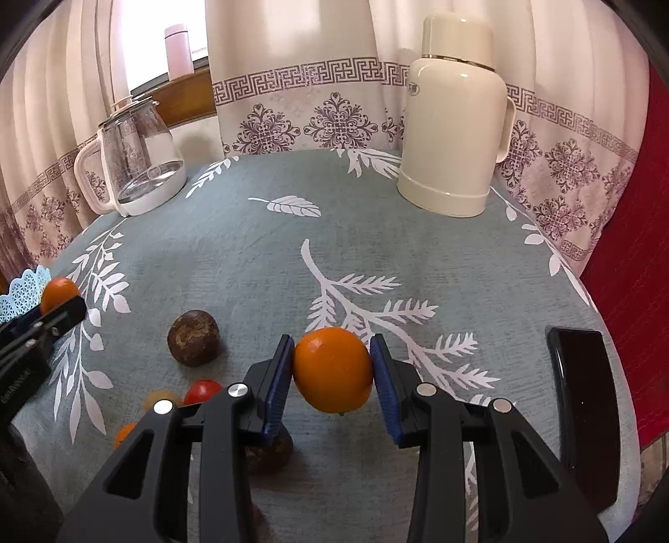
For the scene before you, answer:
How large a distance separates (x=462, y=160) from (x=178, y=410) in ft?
1.017

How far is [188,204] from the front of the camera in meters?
0.332

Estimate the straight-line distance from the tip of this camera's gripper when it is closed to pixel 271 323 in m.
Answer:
0.070

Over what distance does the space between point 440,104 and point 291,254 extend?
220 millimetres

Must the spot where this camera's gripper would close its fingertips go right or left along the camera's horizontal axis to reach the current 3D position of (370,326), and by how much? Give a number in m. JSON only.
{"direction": "right", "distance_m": 0.025}

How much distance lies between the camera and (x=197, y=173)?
42.4 centimetres

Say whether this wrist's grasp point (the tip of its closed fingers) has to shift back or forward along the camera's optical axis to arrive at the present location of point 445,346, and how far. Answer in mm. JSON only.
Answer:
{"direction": "forward", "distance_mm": 31}

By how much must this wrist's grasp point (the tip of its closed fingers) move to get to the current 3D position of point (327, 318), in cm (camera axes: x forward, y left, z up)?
(5.3, 0.5, 0.6)

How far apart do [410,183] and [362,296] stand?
0.178 metres

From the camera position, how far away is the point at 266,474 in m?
0.107

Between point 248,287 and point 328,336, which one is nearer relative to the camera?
point 328,336

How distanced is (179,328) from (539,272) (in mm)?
322

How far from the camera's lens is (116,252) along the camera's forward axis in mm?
262

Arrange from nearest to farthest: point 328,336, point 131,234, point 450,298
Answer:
point 328,336 → point 450,298 → point 131,234

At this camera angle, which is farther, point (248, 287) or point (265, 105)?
point (265, 105)

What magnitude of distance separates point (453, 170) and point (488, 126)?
7.0cm

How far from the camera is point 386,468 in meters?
0.108

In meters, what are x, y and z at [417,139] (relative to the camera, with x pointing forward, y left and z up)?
(0.254, -0.098, 0.156)

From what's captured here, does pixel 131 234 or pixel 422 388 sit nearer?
pixel 422 388

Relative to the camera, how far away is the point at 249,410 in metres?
0.069

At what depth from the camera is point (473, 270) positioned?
210mm

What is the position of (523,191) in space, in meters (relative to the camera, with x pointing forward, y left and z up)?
(0.522, -0.513, 0.225)

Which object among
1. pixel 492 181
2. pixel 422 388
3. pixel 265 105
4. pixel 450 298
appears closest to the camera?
pixel 422 388

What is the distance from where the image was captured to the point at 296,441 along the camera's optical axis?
122 mm

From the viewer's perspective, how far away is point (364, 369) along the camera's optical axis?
0.347 feet

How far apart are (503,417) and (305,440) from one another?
0.107 meters

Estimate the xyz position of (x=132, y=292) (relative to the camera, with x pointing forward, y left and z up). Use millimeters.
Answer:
(211, 211, -18)
